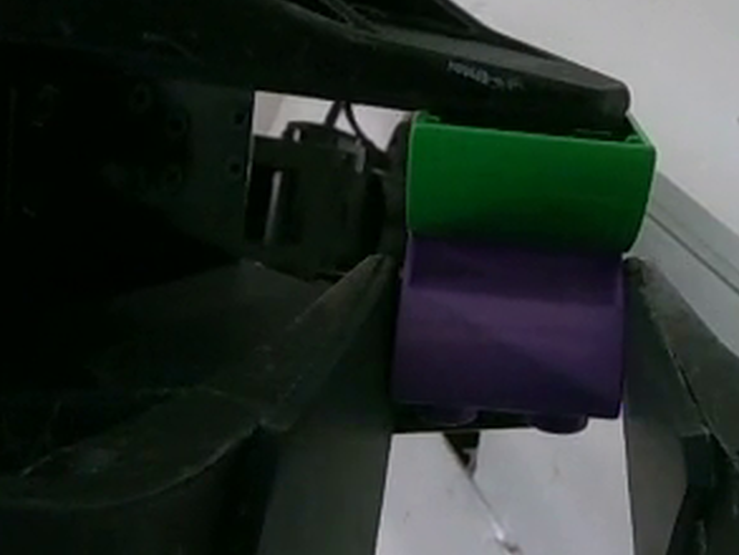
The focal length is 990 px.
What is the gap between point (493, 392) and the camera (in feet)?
0.453

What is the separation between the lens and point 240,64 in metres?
0.133

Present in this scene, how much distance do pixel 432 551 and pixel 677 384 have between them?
54.5cm

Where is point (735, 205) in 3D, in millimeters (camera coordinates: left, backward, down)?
(-166, -433, -32)

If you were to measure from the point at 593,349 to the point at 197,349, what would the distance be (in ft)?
0.203

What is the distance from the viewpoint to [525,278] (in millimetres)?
138

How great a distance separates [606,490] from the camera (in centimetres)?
48.5

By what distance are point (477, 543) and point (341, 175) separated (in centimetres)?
22.2

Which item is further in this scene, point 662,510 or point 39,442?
point 39,442

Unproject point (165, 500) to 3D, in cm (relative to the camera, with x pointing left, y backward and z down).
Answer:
(1.2, -6.6, 1.3)

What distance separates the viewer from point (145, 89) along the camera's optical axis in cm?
17.8

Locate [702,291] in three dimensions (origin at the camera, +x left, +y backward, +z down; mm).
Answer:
(-156, -452, 8)

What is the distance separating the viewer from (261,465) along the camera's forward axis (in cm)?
8.2

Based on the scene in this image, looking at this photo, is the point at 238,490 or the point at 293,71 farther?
the point at 293,71

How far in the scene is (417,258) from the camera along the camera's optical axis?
141 millimetres

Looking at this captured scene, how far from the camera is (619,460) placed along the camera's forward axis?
0.479 meters

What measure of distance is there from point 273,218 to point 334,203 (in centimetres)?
3.3

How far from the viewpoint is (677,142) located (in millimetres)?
468

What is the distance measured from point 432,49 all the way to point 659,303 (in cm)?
4.7

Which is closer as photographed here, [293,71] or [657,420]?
[657,420]

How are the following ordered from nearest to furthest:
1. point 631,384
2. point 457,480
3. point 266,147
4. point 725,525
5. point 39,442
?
point 725,525 < point 631,384 < point 39,442 < point 266,147 < point 457,480

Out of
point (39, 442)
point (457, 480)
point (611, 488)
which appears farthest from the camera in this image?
point (457, 480)

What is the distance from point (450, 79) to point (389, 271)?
0.028m
